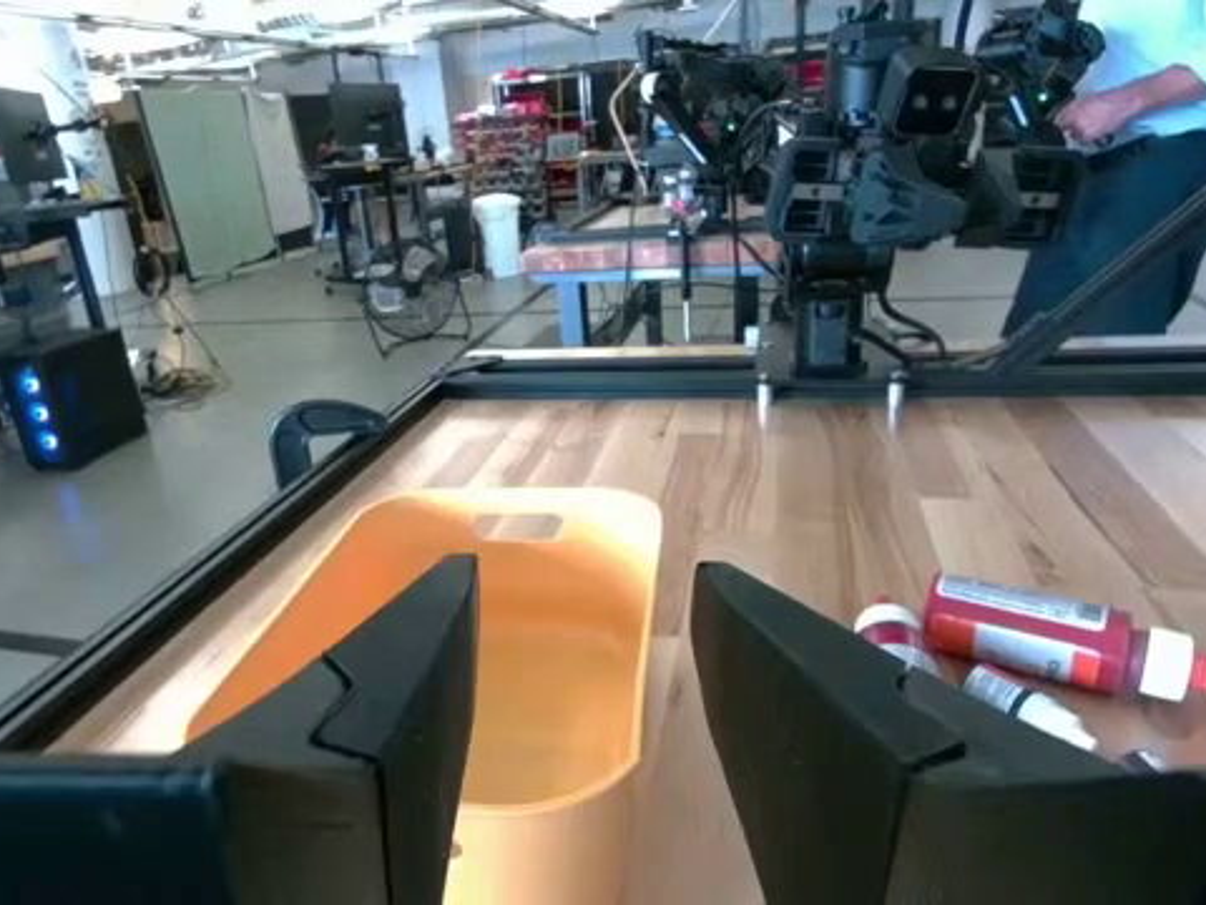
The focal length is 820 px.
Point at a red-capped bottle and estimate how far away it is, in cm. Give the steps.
Position in the image: (1051, 637)
Edges: (1090, 687), (1108, 606)
Span in pixels = √((1108 - 1090)² + (687 - 606)²) = 83 px
Physical span ≈ 3.5 cm
Depth = focal length × physical span / span in pixels = 820 × 3.5 / 83 = 34.6 cm
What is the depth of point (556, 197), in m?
4.821
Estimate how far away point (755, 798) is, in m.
0.087
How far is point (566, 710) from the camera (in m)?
0.370
